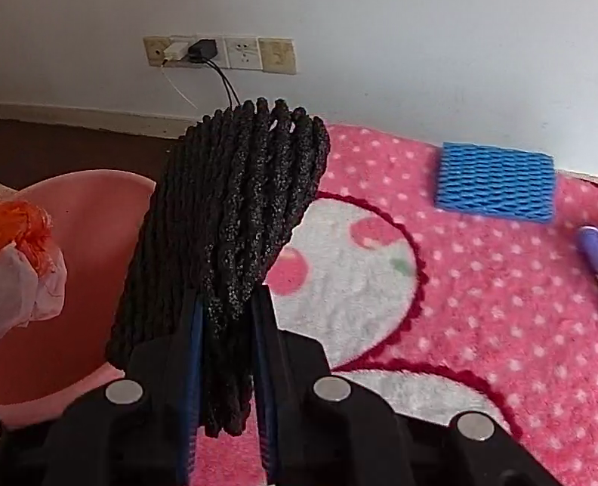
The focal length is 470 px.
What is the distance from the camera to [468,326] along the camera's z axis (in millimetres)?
255

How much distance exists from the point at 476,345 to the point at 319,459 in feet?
0.667

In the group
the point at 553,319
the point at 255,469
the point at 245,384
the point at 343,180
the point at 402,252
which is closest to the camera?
the point at 245,384

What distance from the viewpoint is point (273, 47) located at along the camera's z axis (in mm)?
993

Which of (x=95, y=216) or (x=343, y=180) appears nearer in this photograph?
(x=343, y=180)

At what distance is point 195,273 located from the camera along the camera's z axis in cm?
11.6

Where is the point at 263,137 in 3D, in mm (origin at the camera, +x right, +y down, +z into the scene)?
(-9, -29, 125)

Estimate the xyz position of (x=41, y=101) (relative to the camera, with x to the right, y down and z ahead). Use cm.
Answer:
(-94.1, -50.9, 146.9)

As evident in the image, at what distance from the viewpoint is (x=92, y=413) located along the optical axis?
7.0cm

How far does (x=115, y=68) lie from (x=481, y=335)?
1.281 metres

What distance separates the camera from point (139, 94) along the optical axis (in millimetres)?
1257

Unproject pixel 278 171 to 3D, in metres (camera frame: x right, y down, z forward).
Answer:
(-0.005, -0.019, 0.122)

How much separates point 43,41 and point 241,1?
0.772m

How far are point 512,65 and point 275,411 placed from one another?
0.938m

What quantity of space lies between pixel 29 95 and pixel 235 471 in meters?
1.726

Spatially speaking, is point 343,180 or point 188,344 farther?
point 343,180

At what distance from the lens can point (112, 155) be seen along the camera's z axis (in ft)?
4.360

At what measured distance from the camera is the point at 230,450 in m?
0.218

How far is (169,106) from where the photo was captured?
1244 millimetres

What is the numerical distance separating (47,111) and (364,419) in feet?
5.757

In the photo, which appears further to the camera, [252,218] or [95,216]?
[95,216]

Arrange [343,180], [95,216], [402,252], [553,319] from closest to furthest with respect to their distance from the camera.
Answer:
[553,319] < [402,252] < [343,180] < [95,216]

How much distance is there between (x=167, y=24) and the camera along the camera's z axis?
1.043 m
